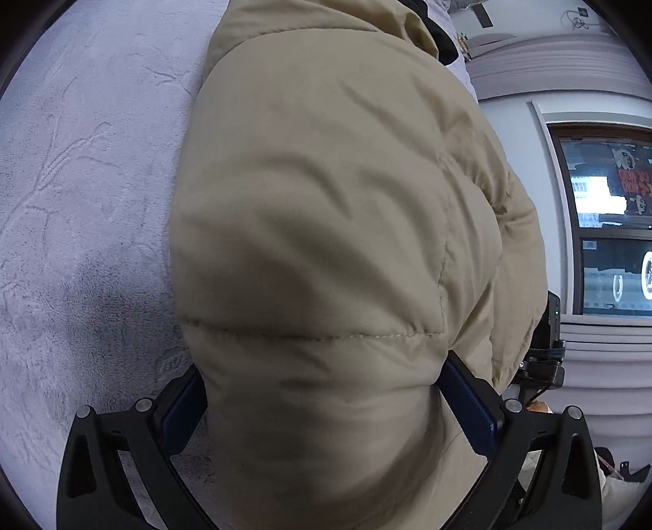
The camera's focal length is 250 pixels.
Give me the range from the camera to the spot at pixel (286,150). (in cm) ~6.0 centimetres
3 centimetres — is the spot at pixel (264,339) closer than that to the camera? no
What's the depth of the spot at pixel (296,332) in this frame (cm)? ~6.3 centimetres
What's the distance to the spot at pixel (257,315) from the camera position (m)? ~0.063 metres
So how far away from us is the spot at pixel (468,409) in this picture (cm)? ~7.5 centimetres
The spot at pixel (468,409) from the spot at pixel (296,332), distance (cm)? ~7.1 centimetres
